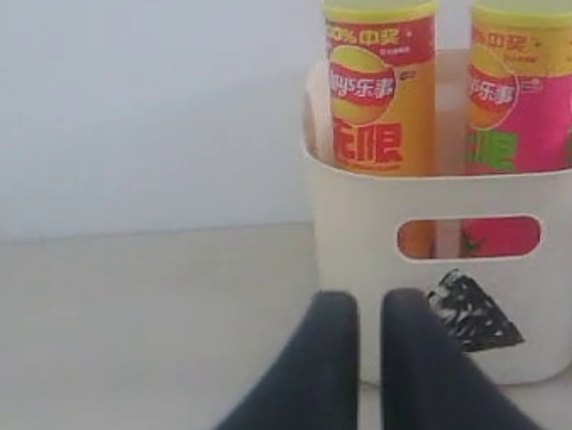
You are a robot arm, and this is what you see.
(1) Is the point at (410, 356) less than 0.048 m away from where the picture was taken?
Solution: no
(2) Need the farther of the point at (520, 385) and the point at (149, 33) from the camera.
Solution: the point at (149, 33)
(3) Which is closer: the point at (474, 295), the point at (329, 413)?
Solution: the point at (329, 413)
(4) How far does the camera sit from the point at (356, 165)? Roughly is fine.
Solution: roughly 0.51 m
